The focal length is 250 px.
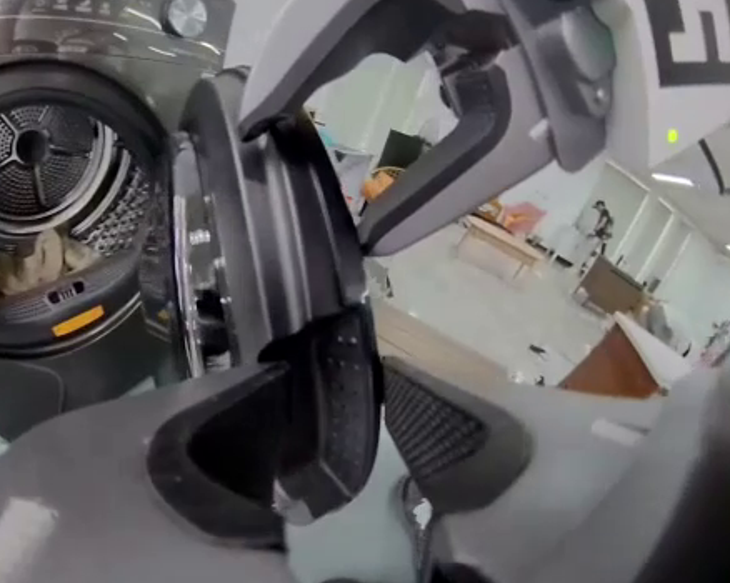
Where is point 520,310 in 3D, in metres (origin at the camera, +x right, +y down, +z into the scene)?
(1.528, 0.228, 2.352)

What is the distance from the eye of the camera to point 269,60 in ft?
0.202

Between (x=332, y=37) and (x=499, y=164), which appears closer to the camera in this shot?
(x=332, y=37)

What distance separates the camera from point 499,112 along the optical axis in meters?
0.072

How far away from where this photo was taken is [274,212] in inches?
3.41

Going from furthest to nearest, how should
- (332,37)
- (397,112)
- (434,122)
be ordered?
(397,112)
(434,122)
(332,37)

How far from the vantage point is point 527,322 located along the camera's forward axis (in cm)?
221.8

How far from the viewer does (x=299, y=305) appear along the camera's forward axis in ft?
0.302

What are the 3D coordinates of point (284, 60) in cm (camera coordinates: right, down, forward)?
(-2.6, -7.9, 6.1)

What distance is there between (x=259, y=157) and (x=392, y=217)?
59 millimetres

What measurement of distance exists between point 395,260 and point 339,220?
220.2 cm

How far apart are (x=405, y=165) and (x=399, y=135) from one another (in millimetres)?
311

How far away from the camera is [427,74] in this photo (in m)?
3.720

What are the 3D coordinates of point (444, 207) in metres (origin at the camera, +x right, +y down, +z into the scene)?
(0.031, -0.031, 0.091)

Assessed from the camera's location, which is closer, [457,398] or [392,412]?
[457,398]

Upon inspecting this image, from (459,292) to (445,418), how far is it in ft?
7.533

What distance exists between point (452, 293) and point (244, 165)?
2.230m

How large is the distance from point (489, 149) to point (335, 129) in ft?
8.843

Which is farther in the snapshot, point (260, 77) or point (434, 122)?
point (434, 122)

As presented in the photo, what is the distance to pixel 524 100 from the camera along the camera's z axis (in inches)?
2.64

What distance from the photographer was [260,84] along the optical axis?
0.219ft

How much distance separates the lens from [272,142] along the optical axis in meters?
0.086

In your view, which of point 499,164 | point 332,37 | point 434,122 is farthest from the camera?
point 434,122
